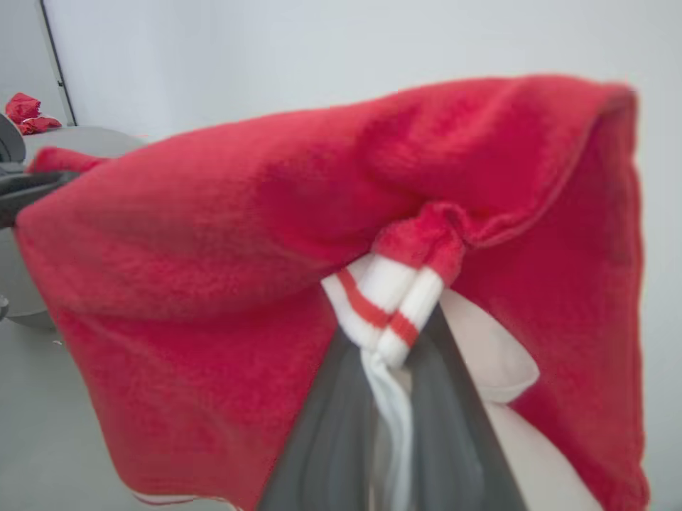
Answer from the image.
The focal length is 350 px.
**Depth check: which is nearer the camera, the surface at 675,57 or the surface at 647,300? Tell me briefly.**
The surface at 675,57 is closer.

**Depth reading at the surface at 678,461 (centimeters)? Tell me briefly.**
That's 39.1cm.

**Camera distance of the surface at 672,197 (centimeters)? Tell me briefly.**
About 33.3cm from the camera.

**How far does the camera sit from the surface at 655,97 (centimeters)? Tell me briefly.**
32.0cm, roughly.

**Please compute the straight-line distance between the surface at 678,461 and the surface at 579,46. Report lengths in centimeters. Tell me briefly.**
Just about 52.8cm.

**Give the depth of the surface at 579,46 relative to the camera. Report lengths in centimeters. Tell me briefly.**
Close to 35.5cm.

